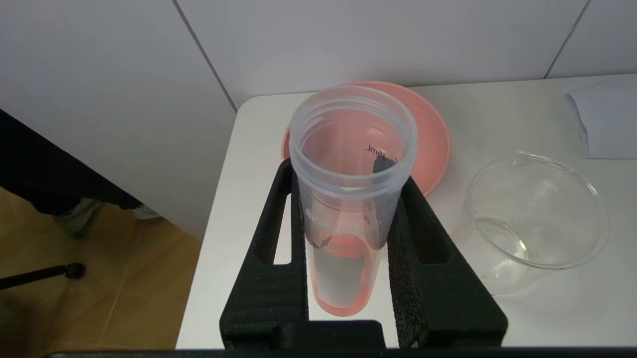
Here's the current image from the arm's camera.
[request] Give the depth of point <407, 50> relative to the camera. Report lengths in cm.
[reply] 36.0 centimeters
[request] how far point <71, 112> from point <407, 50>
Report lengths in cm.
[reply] 51.4 centimeters
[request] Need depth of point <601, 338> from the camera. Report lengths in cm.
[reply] 25.0 centimeters
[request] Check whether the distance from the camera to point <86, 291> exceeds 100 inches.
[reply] no
